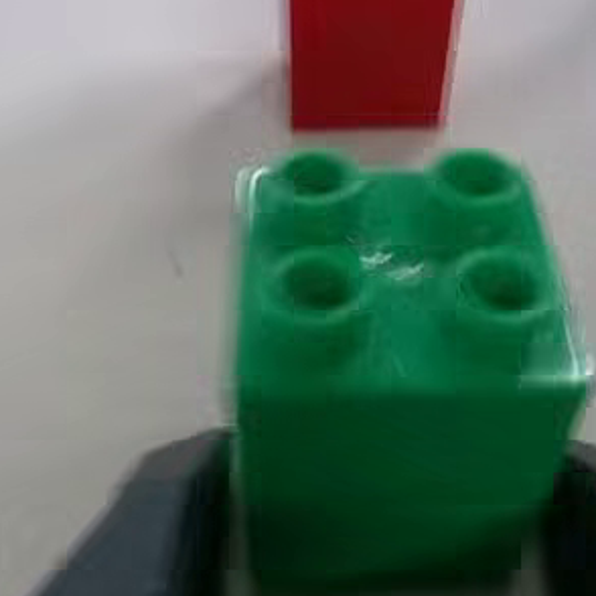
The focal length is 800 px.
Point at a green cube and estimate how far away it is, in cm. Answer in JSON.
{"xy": [414, 367], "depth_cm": 7.4}
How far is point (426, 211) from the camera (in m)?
0.09
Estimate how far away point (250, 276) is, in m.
0.08
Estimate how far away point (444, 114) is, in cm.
16.1
